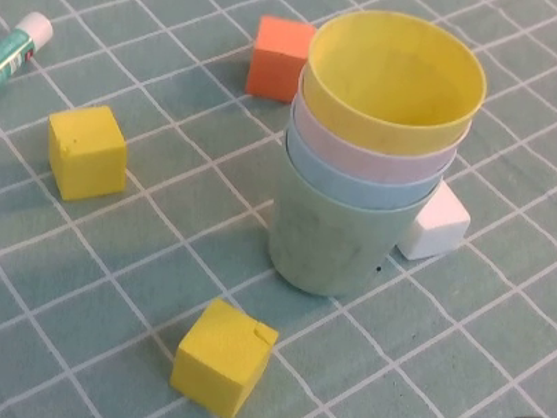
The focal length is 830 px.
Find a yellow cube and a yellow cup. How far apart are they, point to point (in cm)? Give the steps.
Yellow cube: at (222, 356), depth ~ 37.4 cm
Yellow cup: at (394, 83), depth ~ 38.8 cm
Difference in the image plane ~ 14.9 cm
Depth difference = 38.8 - 37.4 = 1.4 cm
Total distance = sqrt(difference in the image plane**2 + depth difference**2) = sqrt(14.9**2 + 1.4**2) = 15.0 cm
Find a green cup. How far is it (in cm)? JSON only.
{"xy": [329, 246], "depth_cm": 39.9}
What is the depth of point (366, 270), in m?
0.419
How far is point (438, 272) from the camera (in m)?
0.468
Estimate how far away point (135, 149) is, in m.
0.495
